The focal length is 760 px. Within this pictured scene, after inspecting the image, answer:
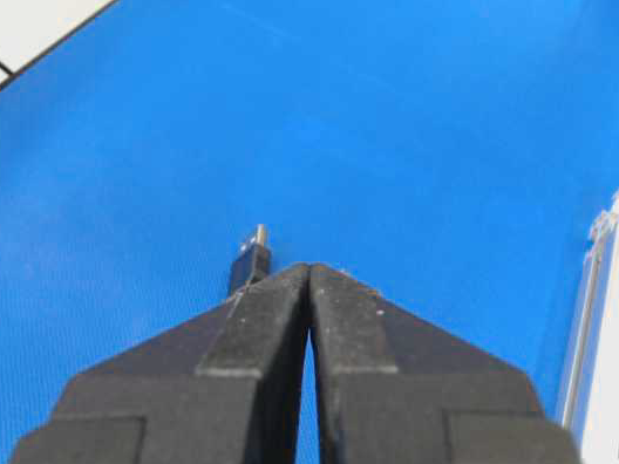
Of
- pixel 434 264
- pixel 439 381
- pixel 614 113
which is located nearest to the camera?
pixel 439 381

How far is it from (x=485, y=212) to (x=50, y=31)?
217mm

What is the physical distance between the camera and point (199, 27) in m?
0.37

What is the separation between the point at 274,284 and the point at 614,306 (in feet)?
0.58

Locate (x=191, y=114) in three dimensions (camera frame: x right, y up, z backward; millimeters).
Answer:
(-51, 51, -332)

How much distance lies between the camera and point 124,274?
27.0 centimetres

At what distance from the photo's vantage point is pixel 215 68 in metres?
0.36

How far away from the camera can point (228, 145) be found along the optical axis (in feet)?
1.06

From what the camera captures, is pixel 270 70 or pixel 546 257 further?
pixel 270 70

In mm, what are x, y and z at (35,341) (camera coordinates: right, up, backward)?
(-88, -35, -245)

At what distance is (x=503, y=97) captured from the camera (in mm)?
390

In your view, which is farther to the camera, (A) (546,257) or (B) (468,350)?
(A) (546,257)

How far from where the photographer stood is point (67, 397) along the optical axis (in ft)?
0.28

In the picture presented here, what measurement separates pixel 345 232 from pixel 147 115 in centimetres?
9.9

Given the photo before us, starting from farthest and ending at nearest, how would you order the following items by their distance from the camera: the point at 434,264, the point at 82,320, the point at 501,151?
the point at 501,151 > the point at 434,264 > the point at 82,320

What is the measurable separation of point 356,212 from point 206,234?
0.06m

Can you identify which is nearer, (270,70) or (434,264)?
(434,264)

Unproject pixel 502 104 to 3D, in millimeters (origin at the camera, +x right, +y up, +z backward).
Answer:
(97, 64, -386)

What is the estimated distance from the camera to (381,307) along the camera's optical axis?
12.2 centimetres

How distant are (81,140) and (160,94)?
4.5 cm

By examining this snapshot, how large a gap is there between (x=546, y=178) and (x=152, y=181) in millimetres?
180

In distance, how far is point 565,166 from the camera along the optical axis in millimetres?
364

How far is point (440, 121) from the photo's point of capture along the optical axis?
0.37 metres
